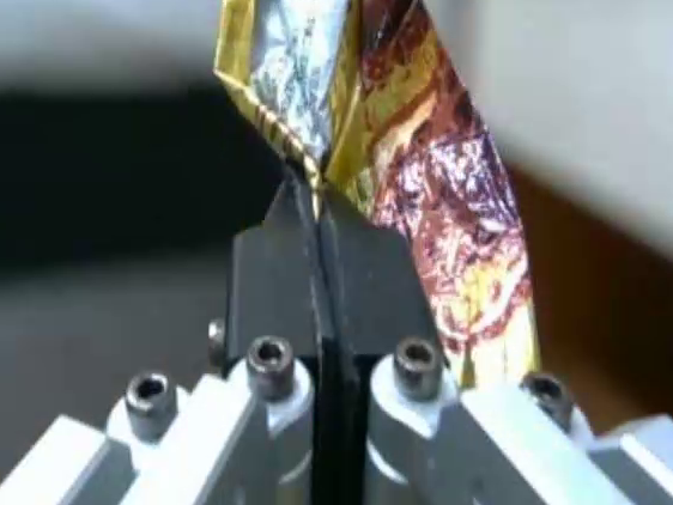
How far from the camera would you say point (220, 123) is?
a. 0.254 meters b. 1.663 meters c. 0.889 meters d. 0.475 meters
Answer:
d
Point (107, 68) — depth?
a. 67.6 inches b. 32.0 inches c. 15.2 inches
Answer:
c
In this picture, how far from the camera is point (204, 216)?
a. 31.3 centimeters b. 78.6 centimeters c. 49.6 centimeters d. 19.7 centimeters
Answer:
c
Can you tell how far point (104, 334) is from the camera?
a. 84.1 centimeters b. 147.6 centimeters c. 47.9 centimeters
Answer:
c
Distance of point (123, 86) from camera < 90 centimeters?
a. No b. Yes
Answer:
b
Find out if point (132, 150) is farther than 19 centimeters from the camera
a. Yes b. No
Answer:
a
